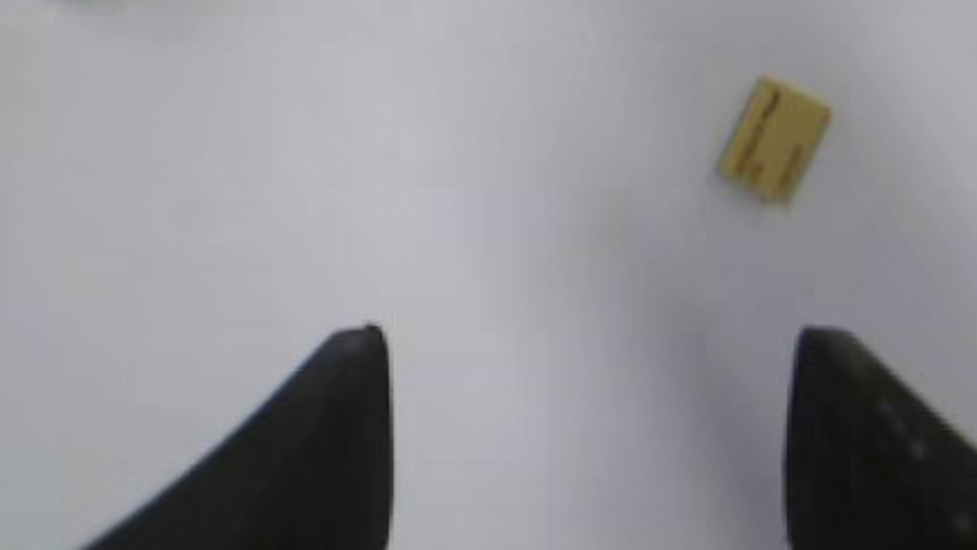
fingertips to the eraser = 199 millimeters
